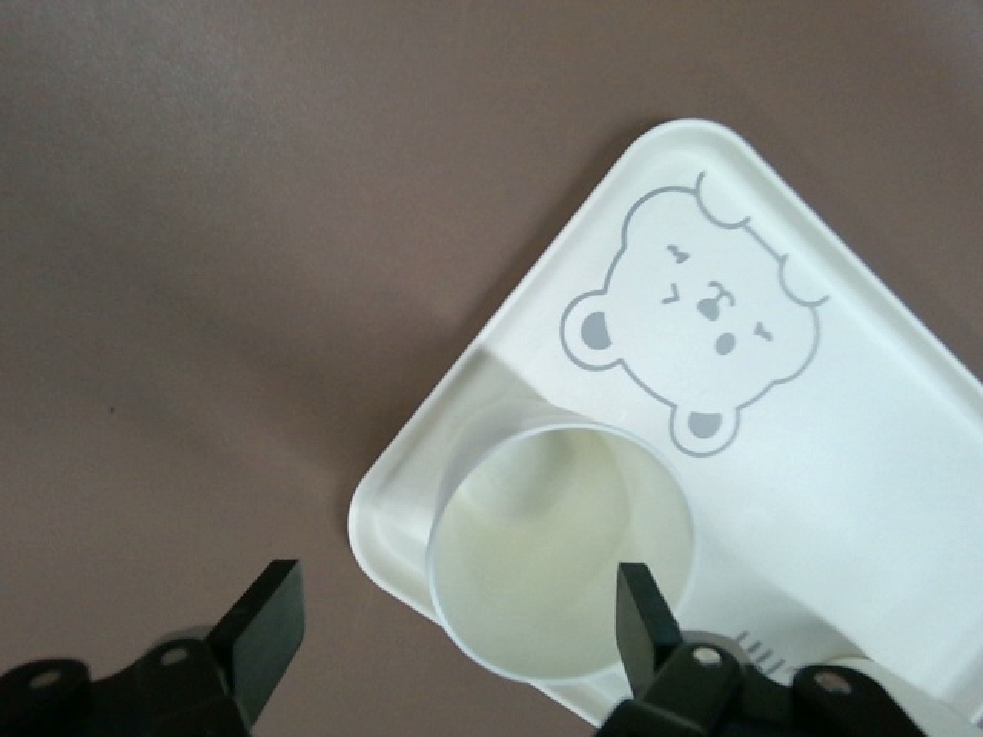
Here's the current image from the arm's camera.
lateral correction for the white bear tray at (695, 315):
right
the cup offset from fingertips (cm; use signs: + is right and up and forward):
(+3.4, +0.6, +8.1)
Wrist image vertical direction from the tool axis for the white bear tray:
up
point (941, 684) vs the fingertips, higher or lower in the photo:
lower
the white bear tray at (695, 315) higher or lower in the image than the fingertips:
higher
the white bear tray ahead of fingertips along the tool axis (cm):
8.6
